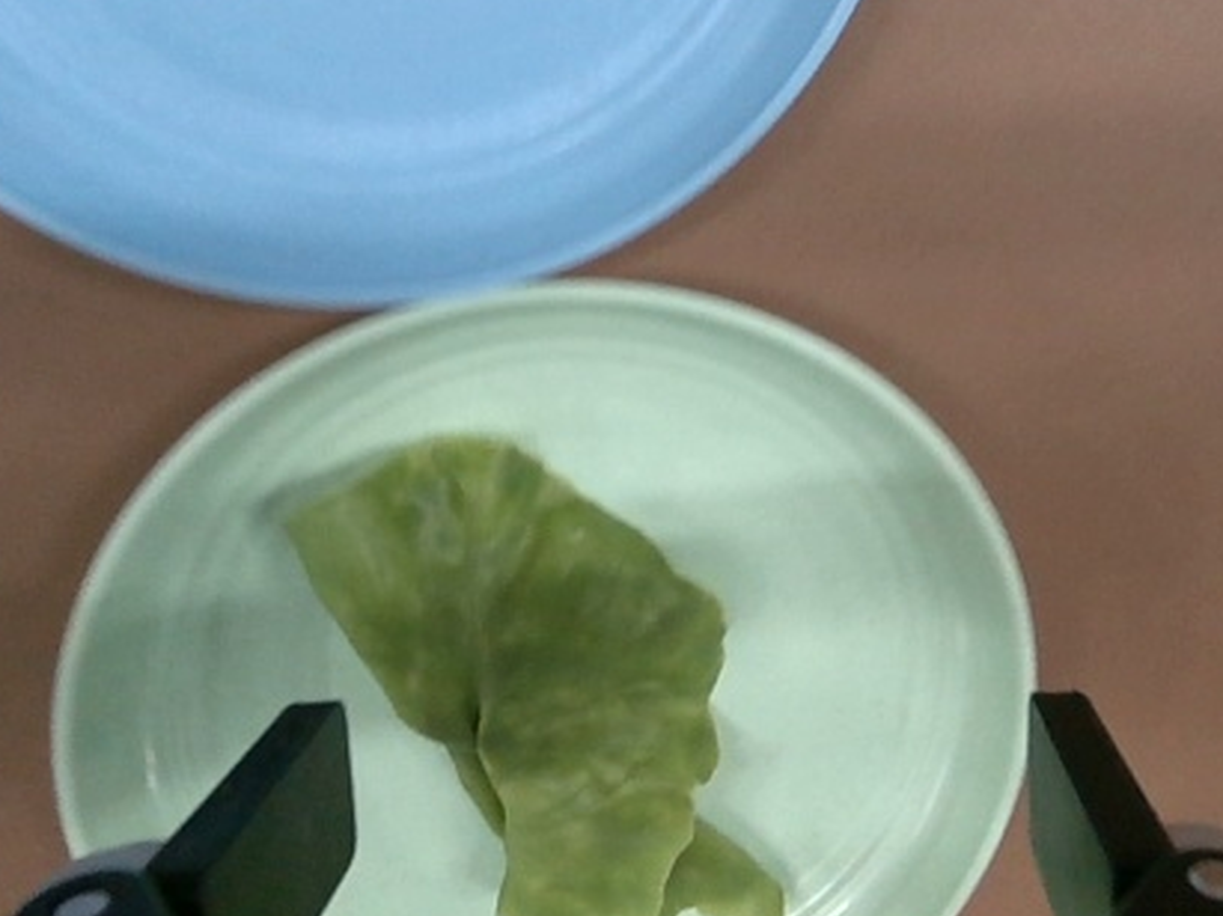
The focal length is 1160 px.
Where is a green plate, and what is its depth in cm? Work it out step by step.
Location: (795, 483)
Edges: (66, 642), (1031, 642)
Apparent size = 1031 − 66 = 965 px
Actual size ≈ 19.2 cm
Depth = focal length × actual size / apparent size = 1160 × 19.2 / 965 = 23.1 cm
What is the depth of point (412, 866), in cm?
26.1
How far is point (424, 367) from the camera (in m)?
0.227
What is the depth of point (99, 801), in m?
0.225
